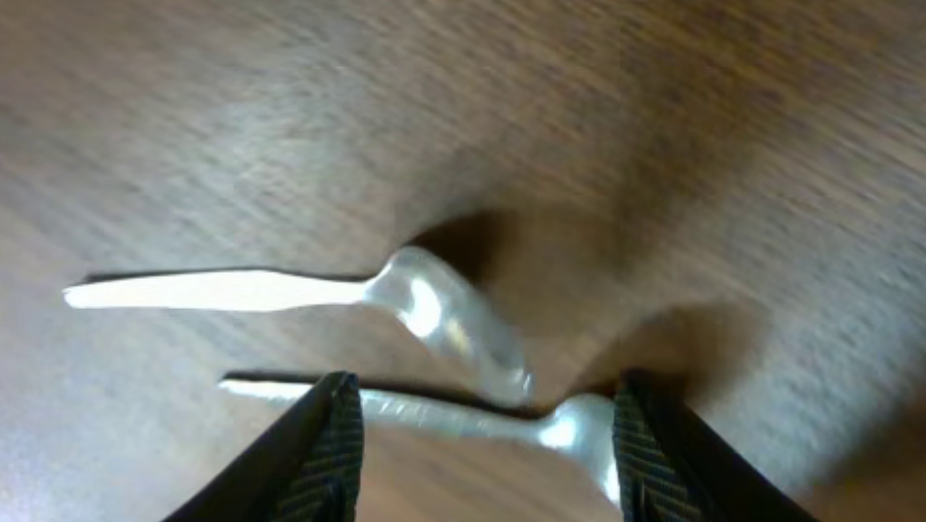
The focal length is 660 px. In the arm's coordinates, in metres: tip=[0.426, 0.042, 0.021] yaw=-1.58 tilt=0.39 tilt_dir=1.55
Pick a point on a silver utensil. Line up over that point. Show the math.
Silver utensil: at (417, 289)
Going straight down, the gripper lands at: (540, 308)
Gap right in the image ≈ -0.024 m
Gap up in the image ≈ -0.002 m
Image right, in the arm's axes = (cos(yaw), sin(yaw)) = (cos(-1.58), sin(-1.58)) = (-0.009, -1.000)
Image up, in the arm's axes = (-sin(yaw), cos(yaw)) = (1.000, -0.009)
Move = gap right × image right + gap up × image up = -0.024 × (-0.009, -1.000) + (-0.002) × (1.000, -0.009) = (-0.002, 0.024) m
New position = tip + move = (0.426, 0.042) + (-0.002, 0.024) = (0.424, 0.066) m
Distance to move = √((-0.002)² + 0.024²) = 0.024 m
Lined up already (within 0.02 m)? 0.024 ≥ 0.02, so no
